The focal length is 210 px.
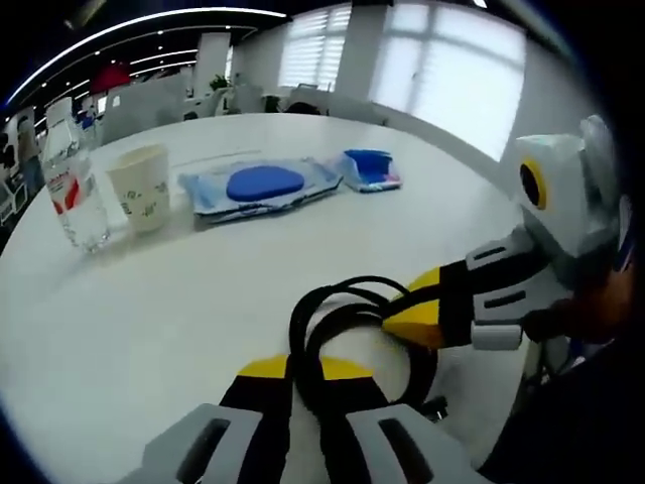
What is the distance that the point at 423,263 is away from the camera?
225 millimetres

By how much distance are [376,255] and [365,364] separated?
0.12 meters

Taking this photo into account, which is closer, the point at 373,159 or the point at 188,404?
the point at 188,404

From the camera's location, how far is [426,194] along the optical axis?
0.38 metres

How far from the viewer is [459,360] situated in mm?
142

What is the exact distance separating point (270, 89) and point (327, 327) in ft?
17.50

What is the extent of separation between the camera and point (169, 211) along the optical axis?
0.726 feet

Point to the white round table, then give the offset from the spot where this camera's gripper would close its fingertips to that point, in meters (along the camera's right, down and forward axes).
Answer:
(170, 292), offset (-0.118, -0.020, 0.025)

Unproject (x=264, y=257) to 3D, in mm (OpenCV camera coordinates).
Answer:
(-45, 1, 194)

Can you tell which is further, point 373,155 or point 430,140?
point 430,140

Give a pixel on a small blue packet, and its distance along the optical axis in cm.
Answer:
(368,168), 36.0 cm

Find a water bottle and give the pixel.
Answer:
[73, 187]

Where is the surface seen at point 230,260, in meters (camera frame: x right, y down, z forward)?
(-0.076, 0.004, 0.185)

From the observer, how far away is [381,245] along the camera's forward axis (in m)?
0.23

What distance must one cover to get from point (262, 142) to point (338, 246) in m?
0.37

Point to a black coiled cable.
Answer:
(299, 325)

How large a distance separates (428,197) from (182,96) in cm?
111.3

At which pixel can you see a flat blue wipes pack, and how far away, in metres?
(264, 187), 0.258 metres

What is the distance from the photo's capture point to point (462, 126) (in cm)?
151.8

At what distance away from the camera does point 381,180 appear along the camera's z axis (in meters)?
0.36

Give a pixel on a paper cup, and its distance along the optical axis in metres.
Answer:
(139, 188), 0.146 metres

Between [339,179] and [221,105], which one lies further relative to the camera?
[221,105]

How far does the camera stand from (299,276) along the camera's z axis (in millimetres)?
185
